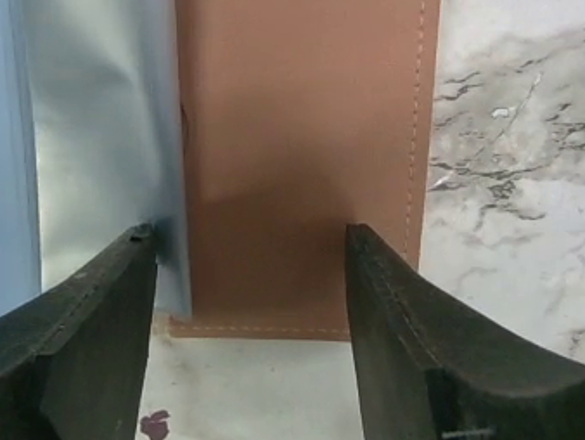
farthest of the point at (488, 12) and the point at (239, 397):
The point at (239, 397).
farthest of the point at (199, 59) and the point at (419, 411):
The point at (199, 59).
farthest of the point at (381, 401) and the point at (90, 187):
The point at (90, 187).
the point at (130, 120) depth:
139 millimetres.
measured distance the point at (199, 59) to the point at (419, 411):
95 millimetres.
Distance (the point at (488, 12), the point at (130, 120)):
80 millimetres.
